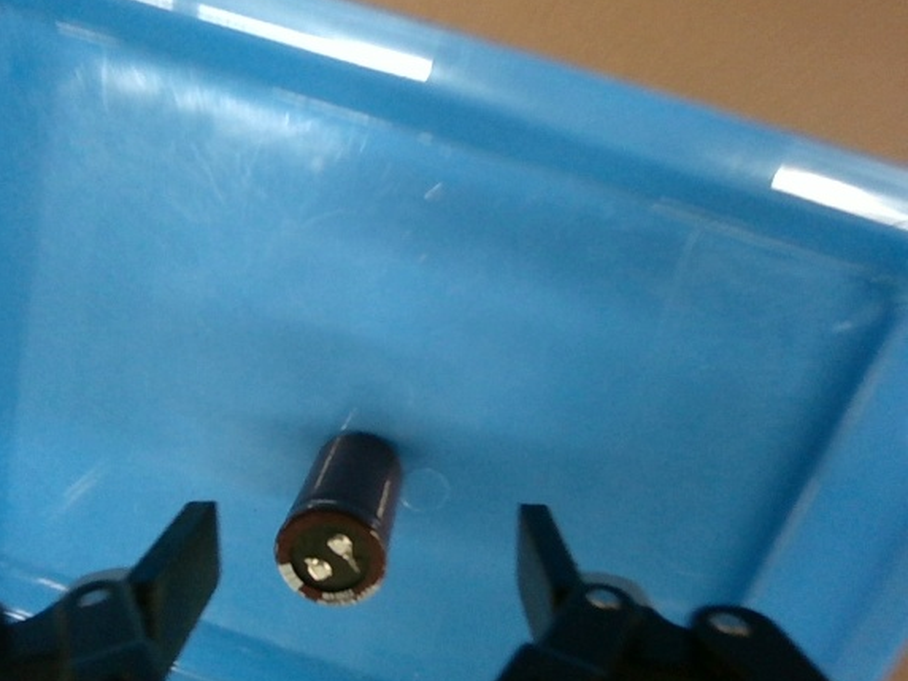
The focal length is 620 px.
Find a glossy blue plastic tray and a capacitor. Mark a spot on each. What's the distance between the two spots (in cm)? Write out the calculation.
Glossy blue plastic tray: at (221, 216), depth: about 18.7 cm
Capacitor: at (334, 530), depth: about 15.8 cm
Offset in the image plane: about 9.3 cm
Depth offset = 18.7 - 15.8 = 2.9 cm
Total distance = sqrt(offset in the image plane^2 + depth offset^2) = sqrt(9.3^2 + 2.9^2) = 9.7 cm
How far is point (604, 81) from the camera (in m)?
0.143
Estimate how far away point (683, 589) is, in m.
0.206
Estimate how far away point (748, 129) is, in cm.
14.3
